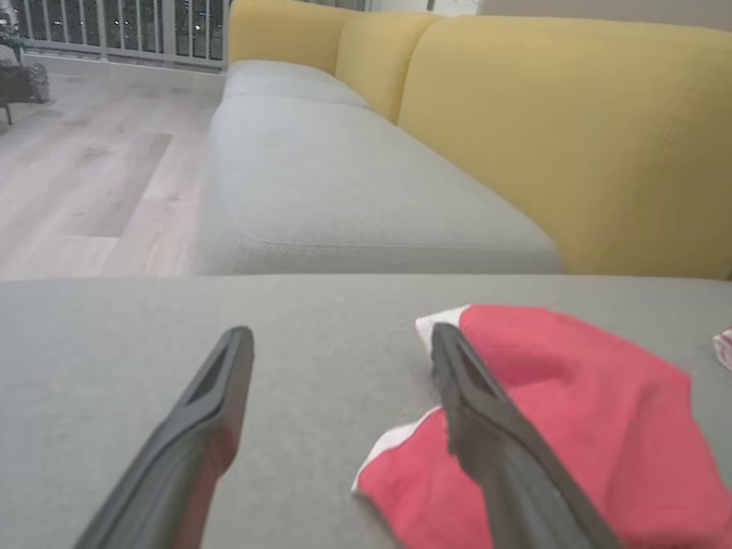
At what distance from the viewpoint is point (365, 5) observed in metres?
3.37

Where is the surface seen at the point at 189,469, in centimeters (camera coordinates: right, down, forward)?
(-2.6, 2.9, 6.5)

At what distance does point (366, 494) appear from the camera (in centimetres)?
23.3

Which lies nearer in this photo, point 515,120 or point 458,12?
point 515,120

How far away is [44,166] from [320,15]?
5.551 ft

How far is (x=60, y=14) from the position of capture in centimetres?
319.0

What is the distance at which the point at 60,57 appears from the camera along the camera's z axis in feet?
10.62

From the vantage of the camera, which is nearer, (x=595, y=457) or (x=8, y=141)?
(x=595, y=457)

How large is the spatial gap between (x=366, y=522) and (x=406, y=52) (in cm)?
167.9

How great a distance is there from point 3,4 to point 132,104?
2.448 feet

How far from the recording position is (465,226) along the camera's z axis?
27.88 inches

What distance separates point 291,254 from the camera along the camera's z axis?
0.60 m

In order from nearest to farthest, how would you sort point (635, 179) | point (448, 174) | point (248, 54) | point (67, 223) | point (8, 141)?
1. point (635, 179)
2. point (448, 174)
3. point (67, 223)
4. point (8, 141)
5. point (248, 54)

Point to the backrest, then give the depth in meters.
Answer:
[608, 132], 0.736 meters

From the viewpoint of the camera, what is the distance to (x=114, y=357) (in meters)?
0.30

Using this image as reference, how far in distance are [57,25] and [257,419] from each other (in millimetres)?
4142

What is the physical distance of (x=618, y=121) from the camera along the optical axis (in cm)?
72.2

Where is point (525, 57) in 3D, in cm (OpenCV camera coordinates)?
(32.8, -44.5, 96.9)
